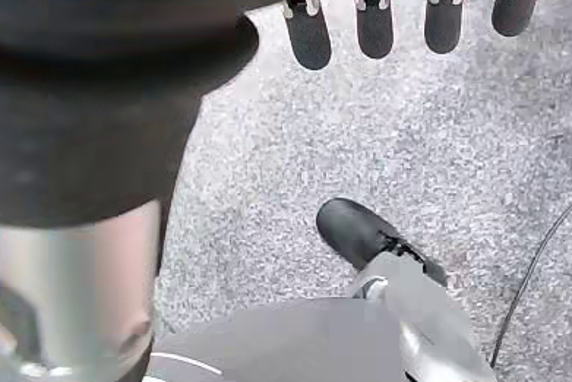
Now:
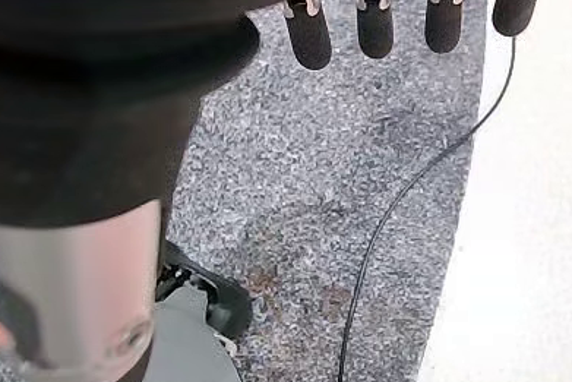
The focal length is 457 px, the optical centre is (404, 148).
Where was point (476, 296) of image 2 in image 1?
out of view
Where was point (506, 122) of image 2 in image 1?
out of view
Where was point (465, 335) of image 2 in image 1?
out of view
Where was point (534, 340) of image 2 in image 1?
out of view
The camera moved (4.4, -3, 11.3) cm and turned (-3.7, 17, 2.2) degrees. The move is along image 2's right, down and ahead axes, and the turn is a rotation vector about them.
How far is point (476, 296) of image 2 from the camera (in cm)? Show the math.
In image 1: out of view, so can't triangulate
Depth by eye: about 59.1 cm
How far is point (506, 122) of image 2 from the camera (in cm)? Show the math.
In image 1: out of view, so can't triangulate
Depth by eye: about 67.5 cm
